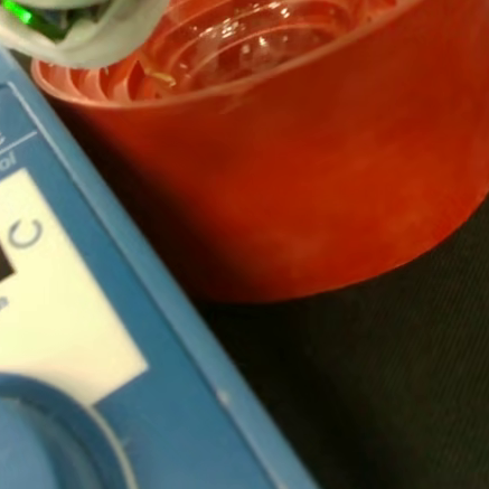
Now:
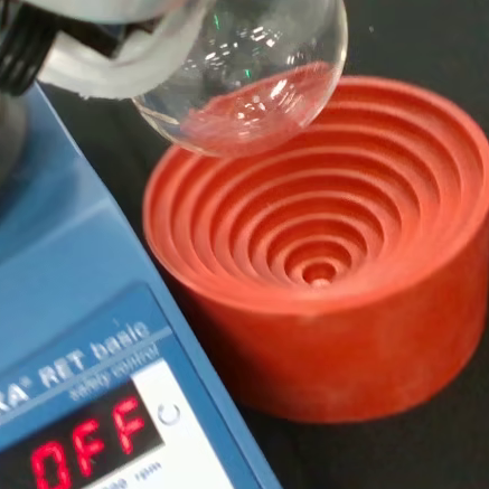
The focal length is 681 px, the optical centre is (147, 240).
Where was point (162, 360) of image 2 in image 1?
[21, 169]
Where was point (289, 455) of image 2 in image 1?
[248, 344]
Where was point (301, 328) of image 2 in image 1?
[229, 119]
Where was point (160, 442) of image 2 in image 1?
[10, 272]
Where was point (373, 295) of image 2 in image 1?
[325, 47]
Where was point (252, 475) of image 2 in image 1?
[147, 294]
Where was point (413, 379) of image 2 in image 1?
[409, 211]
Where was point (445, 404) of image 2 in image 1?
[461, 249]
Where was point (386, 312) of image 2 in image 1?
[349, 77]
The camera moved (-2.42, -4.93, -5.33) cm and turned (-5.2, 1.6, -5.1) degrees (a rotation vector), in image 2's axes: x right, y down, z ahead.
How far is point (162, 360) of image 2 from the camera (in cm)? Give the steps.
In image 1: (21, 169)
Lens distortion: small
Without the rotation = (21, 169) rotated by (5.2, -1.6, 5.1) degrees = (9, 93)
Shift in y = 93 - 360 = -267 px
Pixels from centre = 93 - 240 = -147 px
Depth = (focal length · move down - pixels from centre · move ahead) / shift = (681 · (-4.93) - (-147) · (-5.33)) / (-267) = (-3357.33 - 783.51) / (-267) = -4140.84 / (-267) = 15.5 cm
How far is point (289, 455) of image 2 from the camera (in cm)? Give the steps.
In image 1: (248, 344)
Lens distortion: small
Without the rotation = (248, 344) rotated by (5.2, -1.6, 5.1) degrees = (221, 289)
Shift in y = 289 - 455 = -166 px
Pixels from centre = 289 - 240 = 49 px
Depth = (focal length · move down - pixels from centre · move ahead) / shift = (681 · (-4.93) - 49 · (-5.33)) / (-166) = (-3357.33 - (-261.17)) / (-166) = -3096.16 / (-166) = 18.7 cm
